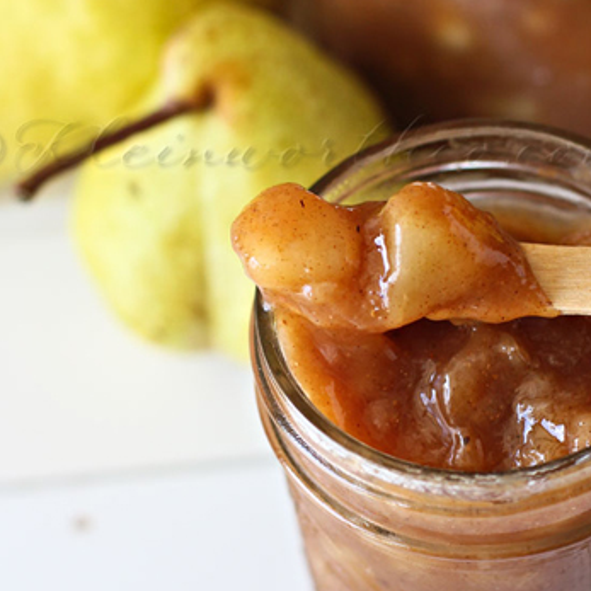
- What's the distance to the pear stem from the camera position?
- It's about 34.0 cm away.
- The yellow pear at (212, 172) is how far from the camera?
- I'd estimate 34.7 cm.
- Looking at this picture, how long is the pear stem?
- About 3.9 cm, I think.
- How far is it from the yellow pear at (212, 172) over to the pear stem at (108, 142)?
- I'd say 2.0 cm.
